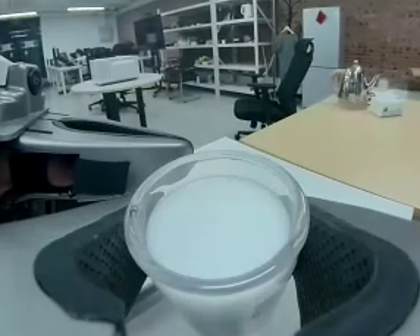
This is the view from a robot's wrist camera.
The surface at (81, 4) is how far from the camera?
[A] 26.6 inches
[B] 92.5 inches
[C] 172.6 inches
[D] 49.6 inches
[C]
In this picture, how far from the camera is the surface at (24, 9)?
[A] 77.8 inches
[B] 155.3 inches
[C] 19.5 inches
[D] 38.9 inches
[B]
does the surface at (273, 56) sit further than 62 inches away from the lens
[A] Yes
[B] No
[A]
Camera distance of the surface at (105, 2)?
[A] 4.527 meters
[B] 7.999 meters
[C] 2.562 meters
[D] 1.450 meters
[A]
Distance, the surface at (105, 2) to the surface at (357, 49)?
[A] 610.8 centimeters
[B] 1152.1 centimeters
[A]
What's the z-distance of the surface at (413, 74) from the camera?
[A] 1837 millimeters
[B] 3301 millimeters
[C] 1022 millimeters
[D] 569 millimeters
[A]
